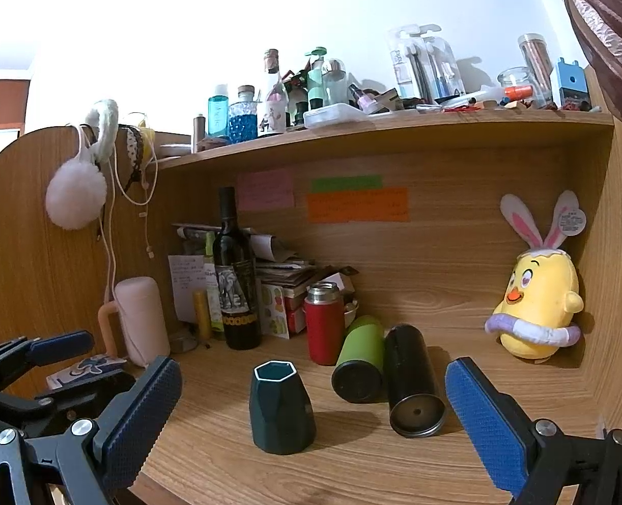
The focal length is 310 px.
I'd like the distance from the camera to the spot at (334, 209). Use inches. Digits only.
25.4

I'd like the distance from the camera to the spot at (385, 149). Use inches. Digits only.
20.5

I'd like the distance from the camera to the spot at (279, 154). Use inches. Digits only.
20.5

